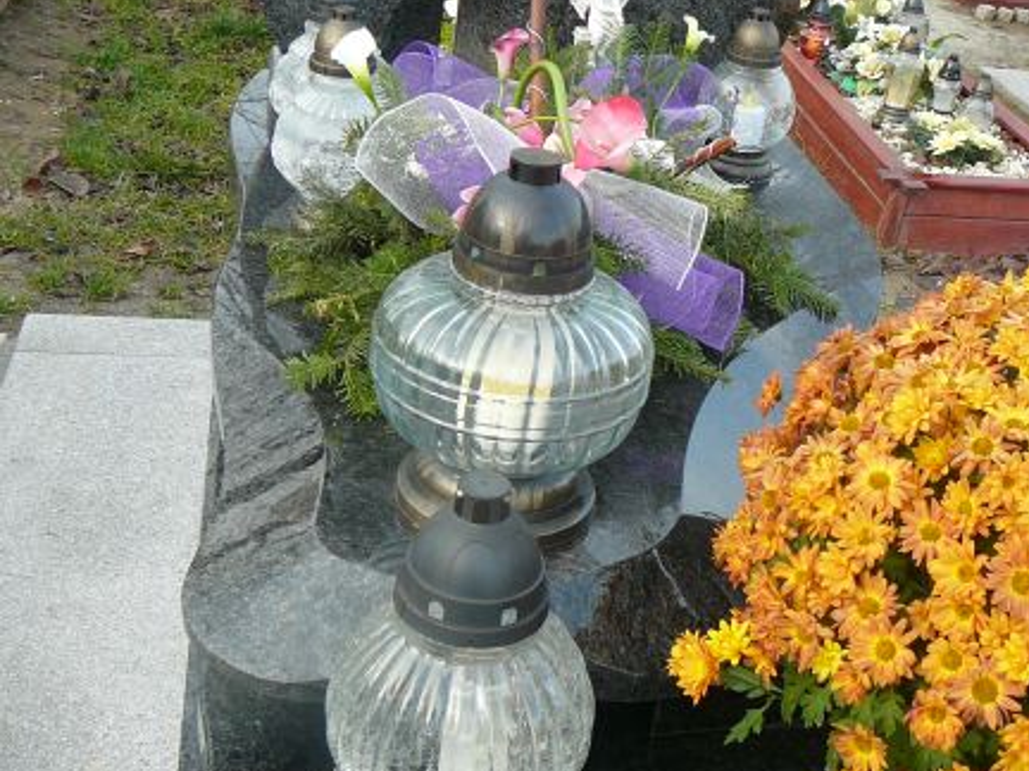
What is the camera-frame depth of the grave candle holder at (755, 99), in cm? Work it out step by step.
Opposite edges: (757, 10), (755, 189)
Physical size across the view ~ 28.4 cm
Size in pixels = sqrt((757 - 755)**2 + (189 - 10)**2) = 179 px
Focal length ~ 1540 px
Distance from the camera = focal length * physical size / size in pixels = 1540 * 28.4 / 179 = 244.3 cm
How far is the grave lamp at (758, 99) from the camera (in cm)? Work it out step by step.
Opposite edges: (757, 9), (752, 189)
Physical size across the view ~ 28.4 cm
Size in pixels = sqrt((757 - 752)**2 + (189 - 9)**2) = 180 px
Distance from the camera = focal length * physical size / size in pixels = 1540 * 28.4 / 180 = 243.0 cm
